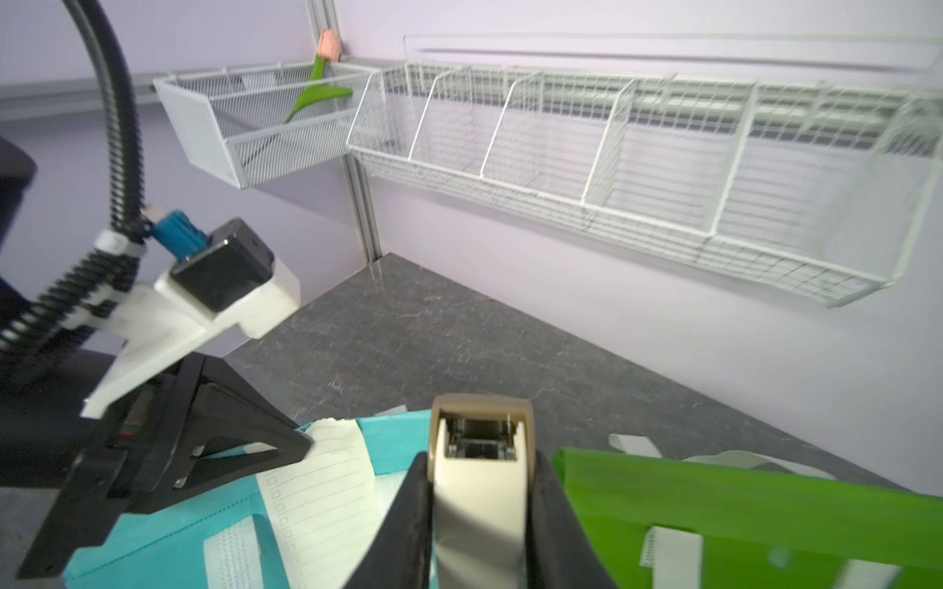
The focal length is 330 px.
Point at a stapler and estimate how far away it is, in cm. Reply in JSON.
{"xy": [480, 490], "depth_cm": 7.6}
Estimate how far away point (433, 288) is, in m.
0.722
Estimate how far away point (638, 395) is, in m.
0.516
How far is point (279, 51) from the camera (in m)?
0.548
